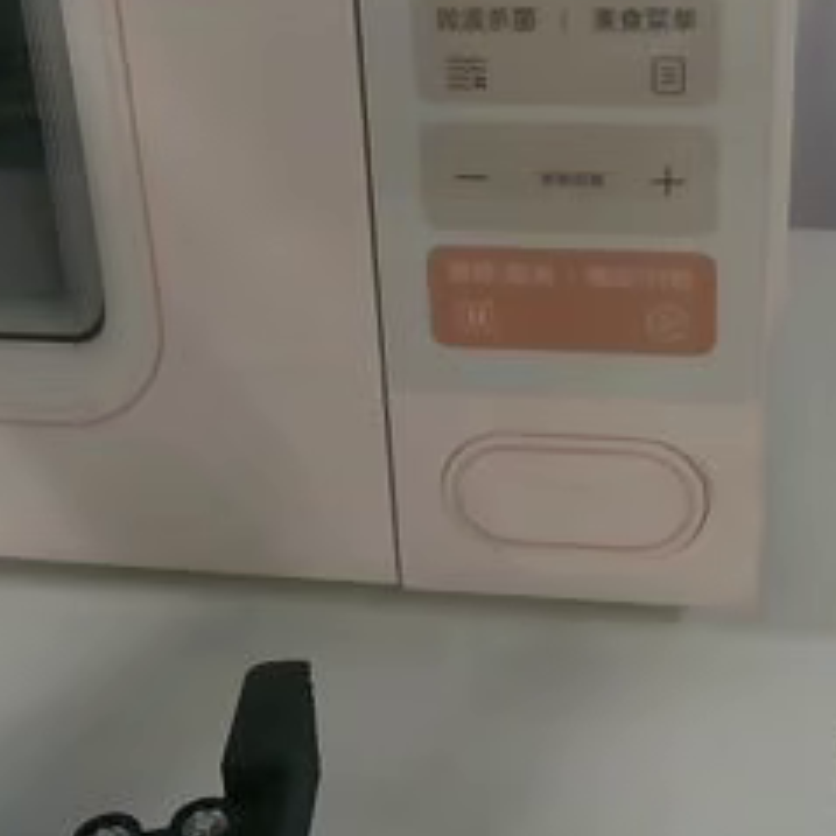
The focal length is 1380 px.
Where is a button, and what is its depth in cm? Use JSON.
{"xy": [575, 494], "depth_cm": 29.9}
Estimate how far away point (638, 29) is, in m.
0.26
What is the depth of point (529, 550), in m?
0.31
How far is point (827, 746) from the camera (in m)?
0.29
